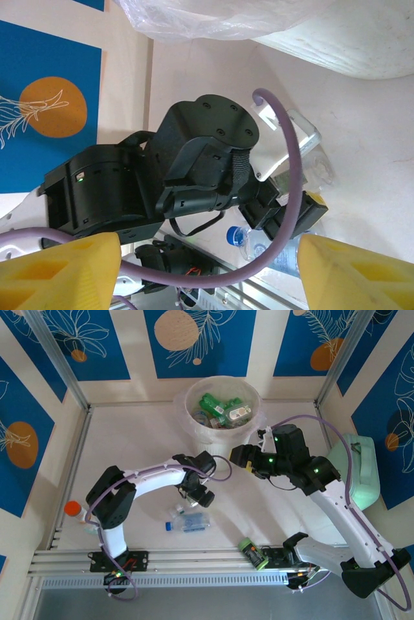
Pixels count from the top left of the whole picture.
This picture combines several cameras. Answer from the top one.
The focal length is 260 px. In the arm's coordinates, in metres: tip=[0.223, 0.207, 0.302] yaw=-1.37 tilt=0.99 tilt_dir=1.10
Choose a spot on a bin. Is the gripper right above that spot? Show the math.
Bin: pixel (349, 45)
Where the gripper would land: (408, 199)
Error right in the picture ≈ -0.001 m
Error up in the picture ≈ 0.128 m
Picture right, in the arm's axes = (cos(yaw), sin(yaw)) = (cos(-1.37), sin(-1.37)) = (0.199, -0.980)
Picture up, in the arm's axes = (-sin(yaw), cos(yaw)) = (0.980, 0.199)
Move = error right × picture right + error up × picture up = -0.001 × (0.199, -0.980) + 0.128 × (0.980, 0.199) = (0.125, 0.026) m
Target = tip + move = (0.223, 0.207) + (0.125, 0.026) = (0.348, 0.233) m
Length of the move = √(0.125² + 0.026²) = 0.128 m
Lined up (within 0.02 m)? 0.128 ≥ 0.02, so no
